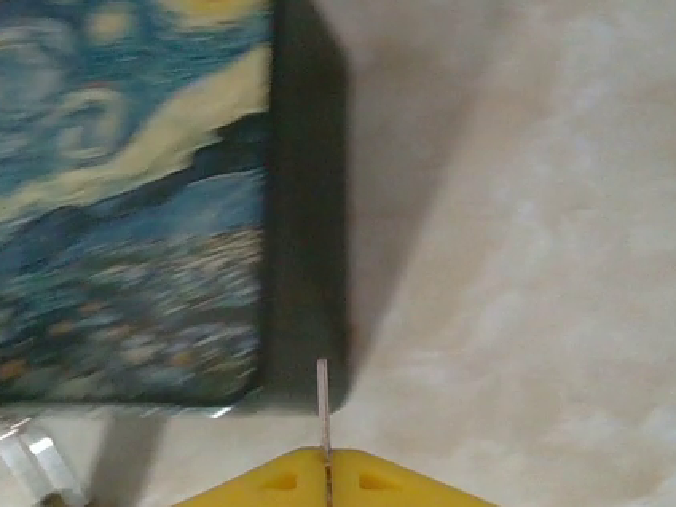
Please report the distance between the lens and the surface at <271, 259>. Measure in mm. 191 mm.
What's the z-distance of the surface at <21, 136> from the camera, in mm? 241 mm.
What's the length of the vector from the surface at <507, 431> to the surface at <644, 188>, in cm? 10.5 cm.
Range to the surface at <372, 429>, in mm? 251 mm.
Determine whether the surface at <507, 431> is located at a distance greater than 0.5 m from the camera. No.
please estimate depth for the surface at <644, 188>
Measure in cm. 24.0 cm.
